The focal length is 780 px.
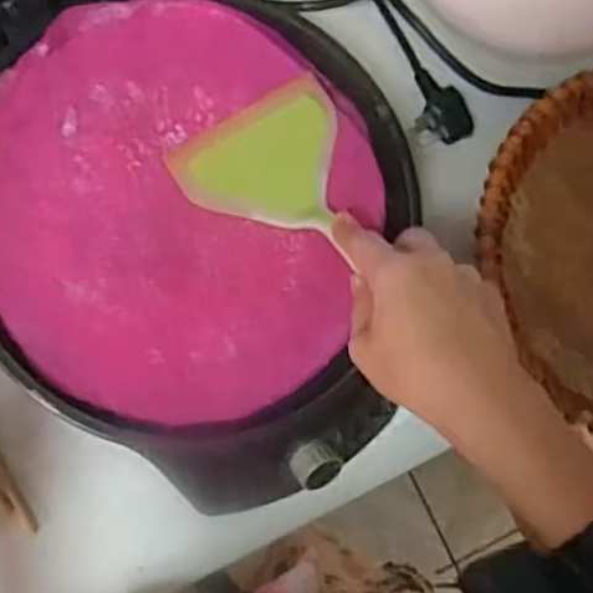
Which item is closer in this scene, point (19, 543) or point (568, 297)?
point (19, 543)

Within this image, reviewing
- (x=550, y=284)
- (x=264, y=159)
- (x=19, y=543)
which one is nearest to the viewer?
(x=19, y=543)

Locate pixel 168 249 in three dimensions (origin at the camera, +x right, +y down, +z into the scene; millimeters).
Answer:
(-82, -30, 493)

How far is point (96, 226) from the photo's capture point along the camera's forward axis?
19.06 inches

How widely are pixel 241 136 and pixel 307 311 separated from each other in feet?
0.40

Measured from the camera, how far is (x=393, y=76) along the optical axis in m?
0.61

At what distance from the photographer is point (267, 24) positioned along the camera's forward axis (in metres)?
0.53

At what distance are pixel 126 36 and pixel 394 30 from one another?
0.21 metres

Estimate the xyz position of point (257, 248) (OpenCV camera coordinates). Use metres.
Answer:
(-0.026, -0.030, 0.506)

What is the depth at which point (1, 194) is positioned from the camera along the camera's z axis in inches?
18.59

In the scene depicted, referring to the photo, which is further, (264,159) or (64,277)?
(264,159)

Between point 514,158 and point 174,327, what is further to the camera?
point 514,158

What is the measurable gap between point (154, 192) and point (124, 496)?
0.659 ft

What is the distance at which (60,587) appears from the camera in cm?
46.8

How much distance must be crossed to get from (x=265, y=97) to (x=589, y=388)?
30.9cm

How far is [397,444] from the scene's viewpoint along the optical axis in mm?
542

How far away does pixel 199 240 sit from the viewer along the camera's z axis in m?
0.50

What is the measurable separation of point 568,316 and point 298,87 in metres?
0.26

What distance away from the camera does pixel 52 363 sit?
45.8cm

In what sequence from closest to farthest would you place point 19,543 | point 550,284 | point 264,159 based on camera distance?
point 19,543 → point 264,159 → point 550,284

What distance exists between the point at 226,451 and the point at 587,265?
0.31m

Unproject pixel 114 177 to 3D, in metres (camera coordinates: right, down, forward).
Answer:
(-0.115, -0.075, 0.493)

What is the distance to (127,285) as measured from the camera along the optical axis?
18.92 inches
